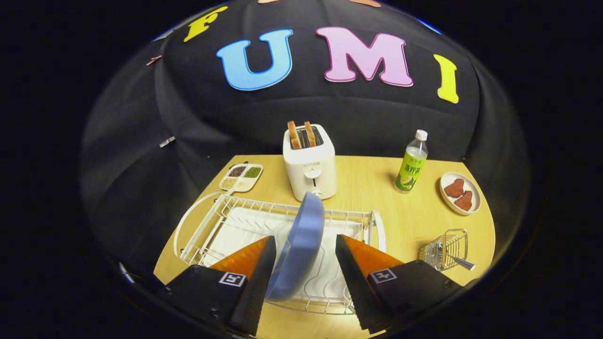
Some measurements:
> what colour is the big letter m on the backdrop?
the letter m is pink.
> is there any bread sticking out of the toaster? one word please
yes
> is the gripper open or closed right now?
partly open, around a dish
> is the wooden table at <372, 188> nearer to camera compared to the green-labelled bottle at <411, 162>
nope
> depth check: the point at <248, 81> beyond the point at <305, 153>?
yep
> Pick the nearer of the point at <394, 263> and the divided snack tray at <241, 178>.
the point at <394, 263>
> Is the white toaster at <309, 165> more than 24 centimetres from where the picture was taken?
yep
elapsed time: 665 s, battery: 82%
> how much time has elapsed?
665 s
